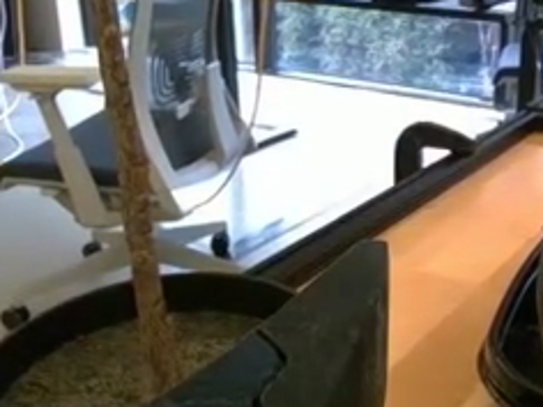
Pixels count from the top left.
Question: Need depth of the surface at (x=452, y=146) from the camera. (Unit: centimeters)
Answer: Its depth is about 68.5 centimeters.

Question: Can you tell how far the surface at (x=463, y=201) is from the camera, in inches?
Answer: I'd estimate 24.0 inches.

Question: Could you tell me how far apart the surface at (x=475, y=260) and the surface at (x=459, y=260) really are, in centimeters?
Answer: About 1.1 centimeters apart.

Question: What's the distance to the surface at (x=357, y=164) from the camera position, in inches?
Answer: That's 120.3 inches.

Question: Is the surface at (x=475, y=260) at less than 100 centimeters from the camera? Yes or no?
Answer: Yes

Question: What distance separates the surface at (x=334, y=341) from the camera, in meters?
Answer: 0.074 meters or so.

